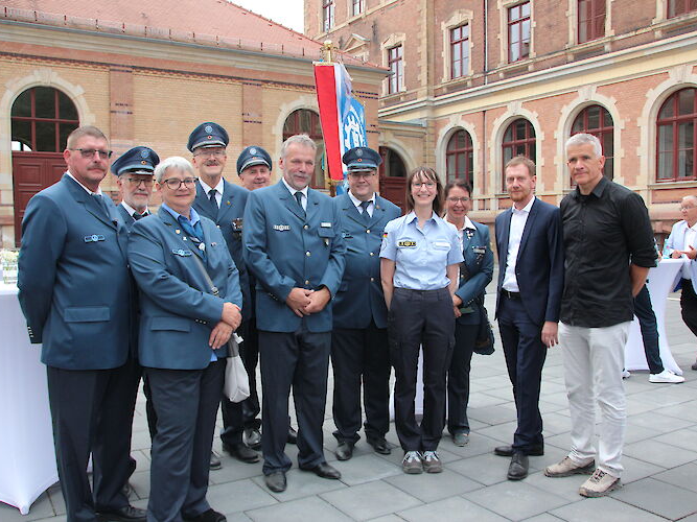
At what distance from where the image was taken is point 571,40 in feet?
69.0

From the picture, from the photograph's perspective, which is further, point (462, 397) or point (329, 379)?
point (329, 379)

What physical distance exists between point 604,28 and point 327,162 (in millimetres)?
16606

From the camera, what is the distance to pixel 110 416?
3.45m

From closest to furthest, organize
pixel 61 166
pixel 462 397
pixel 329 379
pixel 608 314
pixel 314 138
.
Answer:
pixel 608 314, pixel 462 397, pixel 329 379, pixel 61 166, pixel 314 138

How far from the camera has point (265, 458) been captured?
400 cm

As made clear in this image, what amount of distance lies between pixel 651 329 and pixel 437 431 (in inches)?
140

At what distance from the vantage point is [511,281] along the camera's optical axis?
4387 millimetres

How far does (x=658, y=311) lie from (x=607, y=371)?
3712 mm

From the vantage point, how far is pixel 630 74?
19438 millimetres

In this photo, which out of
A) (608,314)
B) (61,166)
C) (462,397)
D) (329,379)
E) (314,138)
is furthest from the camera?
(314,138)

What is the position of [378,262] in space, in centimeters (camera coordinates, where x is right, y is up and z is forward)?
(21, -1, 452)

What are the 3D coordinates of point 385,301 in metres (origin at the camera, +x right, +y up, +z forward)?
(0.25, -0.28, 4.47)

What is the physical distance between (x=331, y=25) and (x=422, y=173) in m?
29.7

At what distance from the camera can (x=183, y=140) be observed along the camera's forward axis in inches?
757

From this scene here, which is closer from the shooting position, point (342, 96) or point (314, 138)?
point (342, 96)

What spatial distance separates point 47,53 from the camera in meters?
17.3

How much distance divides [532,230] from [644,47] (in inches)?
687

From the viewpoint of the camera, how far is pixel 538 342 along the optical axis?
13.9 ft

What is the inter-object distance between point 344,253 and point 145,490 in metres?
1.93

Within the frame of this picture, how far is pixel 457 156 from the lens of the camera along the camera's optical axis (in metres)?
26.0

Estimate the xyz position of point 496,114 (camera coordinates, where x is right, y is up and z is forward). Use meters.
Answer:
(5.49, 5.43, 23.76)

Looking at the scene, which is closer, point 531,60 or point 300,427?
point 300,427
